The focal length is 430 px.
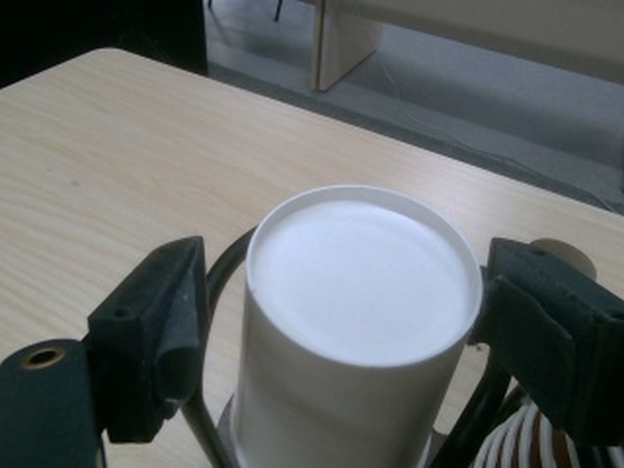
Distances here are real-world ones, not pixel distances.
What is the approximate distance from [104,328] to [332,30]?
1.728m

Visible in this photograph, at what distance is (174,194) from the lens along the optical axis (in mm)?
341

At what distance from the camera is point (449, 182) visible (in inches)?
14.70

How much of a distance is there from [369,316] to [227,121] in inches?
14.19

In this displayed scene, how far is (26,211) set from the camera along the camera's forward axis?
31.9 cm

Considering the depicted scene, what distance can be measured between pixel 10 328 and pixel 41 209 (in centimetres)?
10.6

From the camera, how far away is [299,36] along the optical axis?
6.906ft

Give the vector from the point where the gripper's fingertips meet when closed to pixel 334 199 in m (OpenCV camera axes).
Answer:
(-0.001, -0.016, 0.007)

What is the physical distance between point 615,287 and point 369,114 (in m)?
1.455

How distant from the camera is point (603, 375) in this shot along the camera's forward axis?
6.6 cm

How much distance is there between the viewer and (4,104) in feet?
1.372

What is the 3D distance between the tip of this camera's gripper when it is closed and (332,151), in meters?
0.295

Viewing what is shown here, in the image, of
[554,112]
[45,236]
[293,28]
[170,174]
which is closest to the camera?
[45,236]

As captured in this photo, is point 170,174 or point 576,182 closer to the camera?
point 170,174

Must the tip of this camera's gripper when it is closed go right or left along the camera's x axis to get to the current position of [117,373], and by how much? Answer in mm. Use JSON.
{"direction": "left", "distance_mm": 38}

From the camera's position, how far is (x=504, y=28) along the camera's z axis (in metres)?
1.318

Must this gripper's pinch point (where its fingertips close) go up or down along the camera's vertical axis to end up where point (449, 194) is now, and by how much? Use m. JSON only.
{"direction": "up", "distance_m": 0.041}

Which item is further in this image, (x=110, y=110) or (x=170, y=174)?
(x=110, y=110)

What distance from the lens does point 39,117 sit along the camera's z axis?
40.4cm

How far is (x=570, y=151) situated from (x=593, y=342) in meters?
1.797

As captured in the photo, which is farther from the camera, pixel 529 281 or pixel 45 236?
pixel 45 236

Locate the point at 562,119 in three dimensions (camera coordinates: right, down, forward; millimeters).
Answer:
(1016, -463, 1725)

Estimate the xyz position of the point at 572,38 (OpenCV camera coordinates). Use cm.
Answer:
(76.5, -57.7, 124.8)

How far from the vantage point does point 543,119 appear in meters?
1.715

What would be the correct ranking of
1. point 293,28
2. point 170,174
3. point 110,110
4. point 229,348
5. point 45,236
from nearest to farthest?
point 229,348, point 45,236, point 170,174, point 110,110, point 293,28

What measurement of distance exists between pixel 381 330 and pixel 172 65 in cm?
143.8

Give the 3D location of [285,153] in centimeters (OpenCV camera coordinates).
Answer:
(-2.4, -7.4, 38.9)
